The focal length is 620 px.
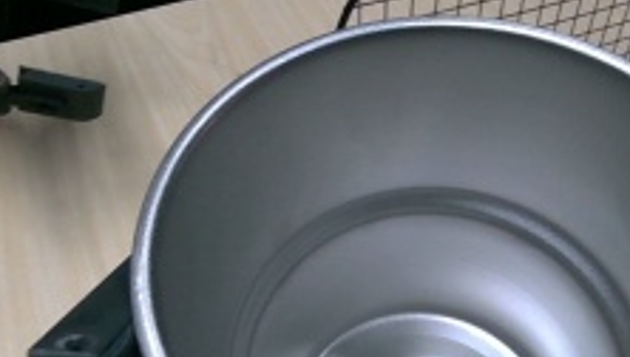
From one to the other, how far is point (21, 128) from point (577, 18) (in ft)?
1.377

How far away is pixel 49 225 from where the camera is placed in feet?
1.208

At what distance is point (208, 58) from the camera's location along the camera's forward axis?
0.473 metres

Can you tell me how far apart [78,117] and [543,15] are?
1.184 ft

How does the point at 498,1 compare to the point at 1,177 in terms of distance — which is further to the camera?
the point at 498,1

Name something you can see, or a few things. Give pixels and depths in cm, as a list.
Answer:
- cup (461, 307): 11.4 cm

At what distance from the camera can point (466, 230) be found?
0.108m

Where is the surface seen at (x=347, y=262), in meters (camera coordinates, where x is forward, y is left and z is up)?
(0.110, -0.006, -0.015)

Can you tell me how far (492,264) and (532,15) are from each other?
44.0 cm

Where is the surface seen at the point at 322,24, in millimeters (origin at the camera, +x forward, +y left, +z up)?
(500, -7, 122)

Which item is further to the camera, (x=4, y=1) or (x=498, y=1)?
(x=498, y=1)

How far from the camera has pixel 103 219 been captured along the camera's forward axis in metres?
0.370

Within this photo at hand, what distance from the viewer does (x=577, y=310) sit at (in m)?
0.098

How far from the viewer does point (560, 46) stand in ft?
0.287

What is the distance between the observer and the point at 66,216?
372 millimetres

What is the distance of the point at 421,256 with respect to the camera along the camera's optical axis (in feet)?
0.368

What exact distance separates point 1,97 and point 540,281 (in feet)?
0.969

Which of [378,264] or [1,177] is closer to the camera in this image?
[378,264]
